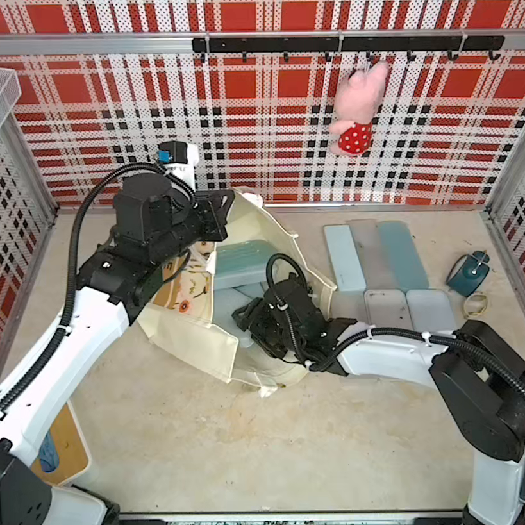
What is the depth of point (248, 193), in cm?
73.8
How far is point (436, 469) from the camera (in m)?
0.827
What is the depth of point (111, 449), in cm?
84.4
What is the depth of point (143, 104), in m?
1.051
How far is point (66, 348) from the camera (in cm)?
47.6
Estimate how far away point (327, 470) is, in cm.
82.2
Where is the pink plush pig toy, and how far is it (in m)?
(357, 97), 0.933 m
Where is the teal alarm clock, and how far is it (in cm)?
(468, 273), 100.0 cm
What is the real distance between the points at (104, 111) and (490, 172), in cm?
95.9
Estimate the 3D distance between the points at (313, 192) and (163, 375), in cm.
63.3
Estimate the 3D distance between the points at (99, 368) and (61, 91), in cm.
59.6
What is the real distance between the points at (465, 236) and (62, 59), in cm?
101.0
